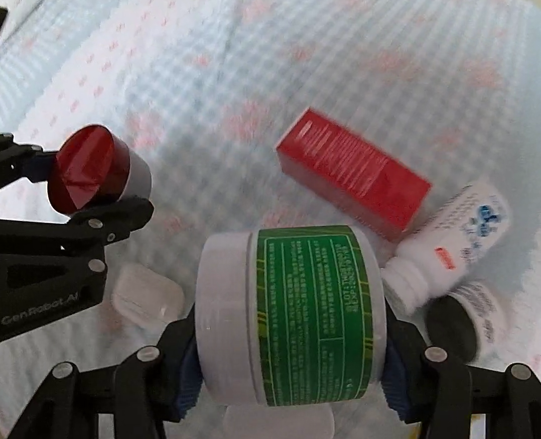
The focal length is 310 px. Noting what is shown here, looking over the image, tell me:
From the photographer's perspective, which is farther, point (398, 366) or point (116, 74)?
point (116, 74)

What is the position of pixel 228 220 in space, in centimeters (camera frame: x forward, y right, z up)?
(22.0, -3.0, -0.1)

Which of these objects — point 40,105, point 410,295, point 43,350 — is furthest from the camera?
point 40,105

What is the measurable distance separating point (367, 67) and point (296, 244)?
217 mm

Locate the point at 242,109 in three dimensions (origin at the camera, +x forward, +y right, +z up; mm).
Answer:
(245, -24, 92)

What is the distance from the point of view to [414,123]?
22.3cm

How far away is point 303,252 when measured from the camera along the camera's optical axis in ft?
0.33

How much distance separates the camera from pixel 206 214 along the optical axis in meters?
0.22

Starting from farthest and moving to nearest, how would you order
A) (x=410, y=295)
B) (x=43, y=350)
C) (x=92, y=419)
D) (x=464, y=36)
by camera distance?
(x=464, y=36) → (x=43, y=350) → (x=410, y=295) → (x=92, y=419)

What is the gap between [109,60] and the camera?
0.29 meters

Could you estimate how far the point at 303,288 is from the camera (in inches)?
3.57

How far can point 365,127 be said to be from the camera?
227 mm

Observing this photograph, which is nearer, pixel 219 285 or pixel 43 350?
pixel 219 285

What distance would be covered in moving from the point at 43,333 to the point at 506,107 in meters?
0.49

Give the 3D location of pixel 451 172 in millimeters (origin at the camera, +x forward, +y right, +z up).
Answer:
(209, 142, 37)

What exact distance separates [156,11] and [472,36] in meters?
0.38

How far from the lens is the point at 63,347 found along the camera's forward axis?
0.681 feet

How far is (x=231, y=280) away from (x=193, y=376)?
33 mm

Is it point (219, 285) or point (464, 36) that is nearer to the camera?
point (219, 285)

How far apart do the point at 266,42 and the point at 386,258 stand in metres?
0.23

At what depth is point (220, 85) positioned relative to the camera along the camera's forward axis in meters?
0.26

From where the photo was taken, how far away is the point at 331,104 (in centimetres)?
23.6

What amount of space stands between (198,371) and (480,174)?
0.797 ft
